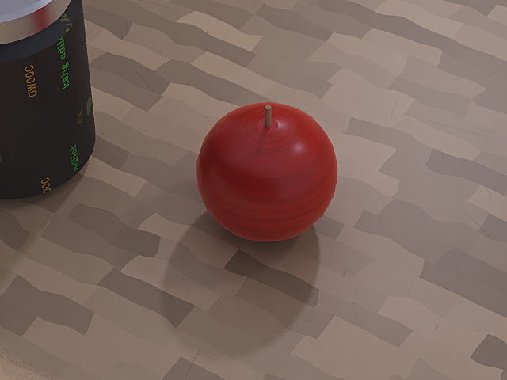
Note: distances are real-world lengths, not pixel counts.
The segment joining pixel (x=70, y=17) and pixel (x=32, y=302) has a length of 12 centimetres.
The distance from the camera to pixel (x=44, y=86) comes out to 59 centimetres.
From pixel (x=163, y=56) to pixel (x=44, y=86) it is 12 centimetres.
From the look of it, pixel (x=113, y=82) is 69 centimetres from the camera.
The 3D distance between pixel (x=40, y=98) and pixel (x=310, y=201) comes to 12 centimetres.
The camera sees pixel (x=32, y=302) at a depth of 59 centimetres.
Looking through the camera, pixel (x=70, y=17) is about 58 centimetres away.
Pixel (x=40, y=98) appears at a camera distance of 59 centimetres.
